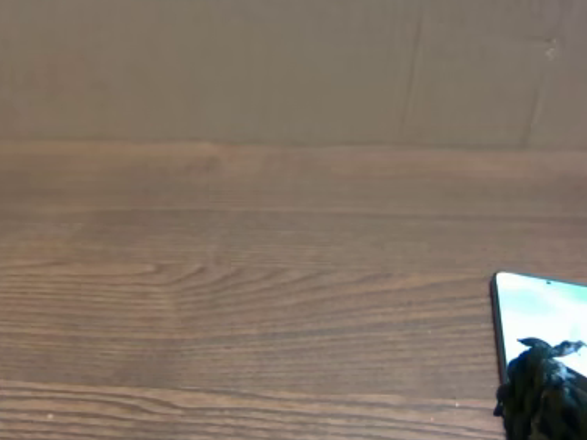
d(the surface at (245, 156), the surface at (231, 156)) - 16 millimetres.
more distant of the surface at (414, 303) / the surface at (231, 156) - The surface at (231, 156).
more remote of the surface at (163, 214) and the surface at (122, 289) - The surface at (163, 214).
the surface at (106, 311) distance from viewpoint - 351 millimetres.
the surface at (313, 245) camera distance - 437 millimetres.
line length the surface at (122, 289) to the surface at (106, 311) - 25 millimetres.
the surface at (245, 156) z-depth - 584 millimetres.
